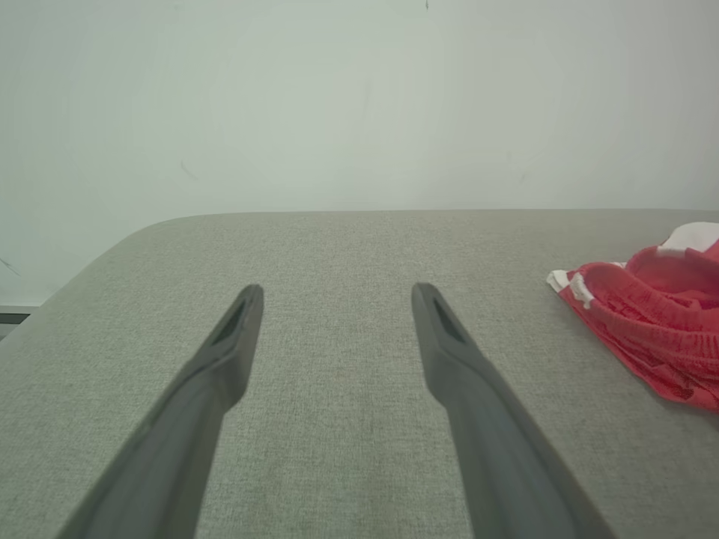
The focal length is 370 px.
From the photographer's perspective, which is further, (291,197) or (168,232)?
(291,197)

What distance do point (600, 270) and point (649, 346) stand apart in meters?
0.062

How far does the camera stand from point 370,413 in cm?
21.8

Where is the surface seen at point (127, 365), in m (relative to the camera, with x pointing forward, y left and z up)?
(0.250, 0.170, -0.070)

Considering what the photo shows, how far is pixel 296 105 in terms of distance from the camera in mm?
596

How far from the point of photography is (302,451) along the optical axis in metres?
0.200

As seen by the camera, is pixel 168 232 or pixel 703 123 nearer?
pixel 168 232

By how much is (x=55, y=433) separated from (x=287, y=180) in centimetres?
52.0

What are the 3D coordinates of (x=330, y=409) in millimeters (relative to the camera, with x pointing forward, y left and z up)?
(220, 18, -86)

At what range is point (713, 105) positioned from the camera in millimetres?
608

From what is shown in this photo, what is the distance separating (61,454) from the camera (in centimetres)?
19.4

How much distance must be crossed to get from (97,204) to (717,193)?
113.3cm

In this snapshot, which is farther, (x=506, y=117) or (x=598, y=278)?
(x=506, y=117)

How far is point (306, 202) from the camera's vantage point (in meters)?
0.667

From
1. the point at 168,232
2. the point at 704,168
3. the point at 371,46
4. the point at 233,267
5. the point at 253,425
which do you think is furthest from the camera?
the point at 704,168

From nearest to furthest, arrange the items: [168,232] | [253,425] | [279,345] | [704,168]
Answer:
[253,425] < [279,345] < [168,232] < [704,168]

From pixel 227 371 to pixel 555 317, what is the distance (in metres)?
0.269

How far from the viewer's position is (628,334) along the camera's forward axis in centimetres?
24.1

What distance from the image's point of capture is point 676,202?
681 mm

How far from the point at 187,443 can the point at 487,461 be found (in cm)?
5.4

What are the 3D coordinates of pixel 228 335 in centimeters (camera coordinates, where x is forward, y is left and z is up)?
(8.7, 3.2, -1.6)

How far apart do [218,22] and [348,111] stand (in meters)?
0.233

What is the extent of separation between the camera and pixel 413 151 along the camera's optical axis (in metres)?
0.638
